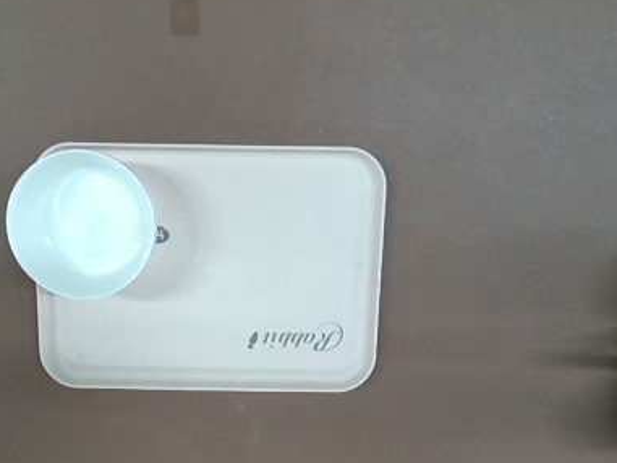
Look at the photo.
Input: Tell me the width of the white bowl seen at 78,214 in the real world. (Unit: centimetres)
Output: 12.0 cm.
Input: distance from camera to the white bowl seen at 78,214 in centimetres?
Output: 53.9 cm.
